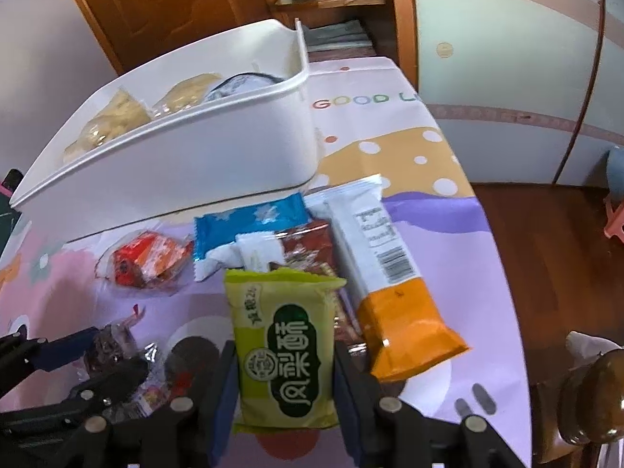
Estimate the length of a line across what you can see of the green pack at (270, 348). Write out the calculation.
Actual size ≈ 3.6 cm
Endpoints: (236, 348), (332, 348)
Size in pixels = 332 - 236 = 96 px
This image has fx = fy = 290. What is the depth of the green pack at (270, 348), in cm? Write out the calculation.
Distance = focal length * actual size / size in pixels = 290 * 3.6 / 96 = 10.9 cm
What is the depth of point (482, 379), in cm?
11.9
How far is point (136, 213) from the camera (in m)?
0.227
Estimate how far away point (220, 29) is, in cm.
97.4
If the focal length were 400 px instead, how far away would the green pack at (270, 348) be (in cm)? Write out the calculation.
Distance = focal length * actual size / size in pixels = 400 * 3.6 / 96 = 15.0 cm
